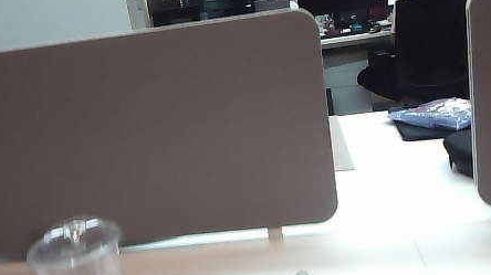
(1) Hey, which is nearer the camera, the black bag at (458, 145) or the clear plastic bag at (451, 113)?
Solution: The black bag
